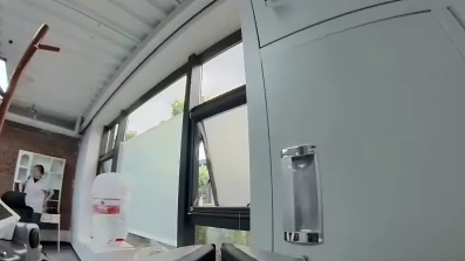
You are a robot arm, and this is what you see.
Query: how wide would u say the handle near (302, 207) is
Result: 0.038 meters
